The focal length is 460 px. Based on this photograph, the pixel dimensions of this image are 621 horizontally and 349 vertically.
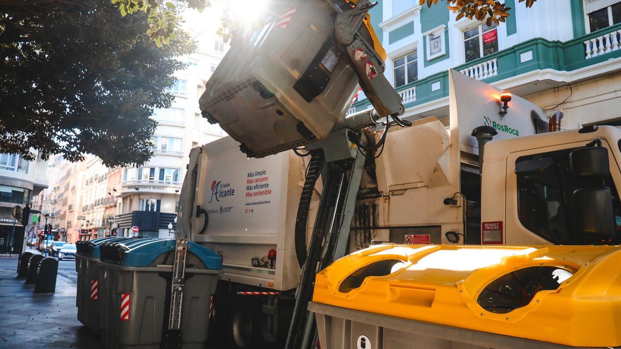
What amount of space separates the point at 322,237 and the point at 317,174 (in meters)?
0.71

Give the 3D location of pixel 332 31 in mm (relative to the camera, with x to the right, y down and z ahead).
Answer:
(191, -1247, 4026)

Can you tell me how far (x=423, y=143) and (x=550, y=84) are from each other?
8.42 meters

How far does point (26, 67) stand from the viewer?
30.2ft

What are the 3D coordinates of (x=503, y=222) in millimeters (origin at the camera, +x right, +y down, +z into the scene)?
(1465, 367, 3517)

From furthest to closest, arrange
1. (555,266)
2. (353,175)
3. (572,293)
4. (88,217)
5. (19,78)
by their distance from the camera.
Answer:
1. (88,217)
2. (19,78)
3. (353,175)
4. (555,266)
5. (572,293)

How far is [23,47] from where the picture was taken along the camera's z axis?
9.51 m

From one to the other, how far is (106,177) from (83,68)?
51.1 metres

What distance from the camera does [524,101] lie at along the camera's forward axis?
5.21m

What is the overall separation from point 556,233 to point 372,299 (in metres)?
1.52

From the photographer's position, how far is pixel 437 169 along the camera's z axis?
4.10 meters

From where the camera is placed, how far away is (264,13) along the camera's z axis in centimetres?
430

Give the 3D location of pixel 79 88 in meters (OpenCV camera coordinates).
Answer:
(-5.04, -1.88, 10.11)

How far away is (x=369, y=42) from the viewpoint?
4.32m

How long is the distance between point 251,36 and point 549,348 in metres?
3.57

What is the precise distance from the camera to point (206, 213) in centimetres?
705

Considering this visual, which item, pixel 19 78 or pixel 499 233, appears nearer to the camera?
pixel 499 233

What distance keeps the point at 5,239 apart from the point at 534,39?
42589 mm

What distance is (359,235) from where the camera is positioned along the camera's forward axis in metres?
4.75

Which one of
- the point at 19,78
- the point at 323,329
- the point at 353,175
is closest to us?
the point at 323,329

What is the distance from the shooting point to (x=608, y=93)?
405 inches

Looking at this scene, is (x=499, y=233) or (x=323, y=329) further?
(x=499, y=233)

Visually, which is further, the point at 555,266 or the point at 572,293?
the point at 555,266
